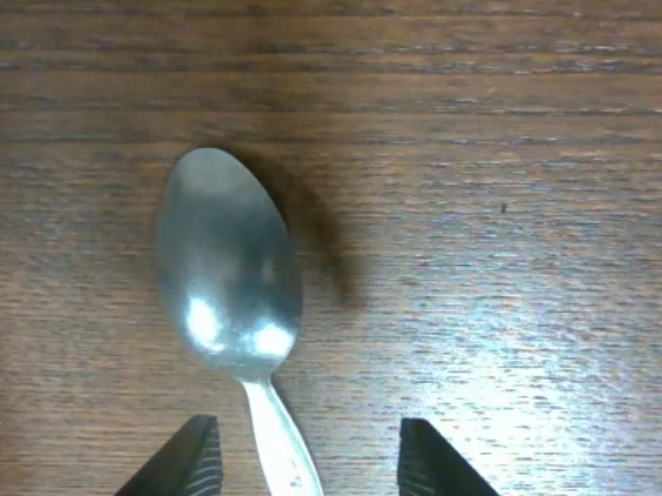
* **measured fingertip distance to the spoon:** 1.5 inches
